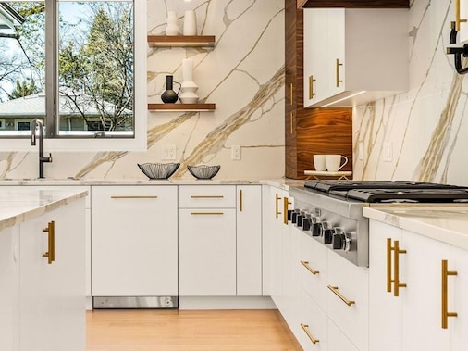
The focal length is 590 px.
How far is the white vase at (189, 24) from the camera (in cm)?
440.2
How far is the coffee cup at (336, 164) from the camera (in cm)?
368.6
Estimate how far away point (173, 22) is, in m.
4.402
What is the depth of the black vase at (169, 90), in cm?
440.6
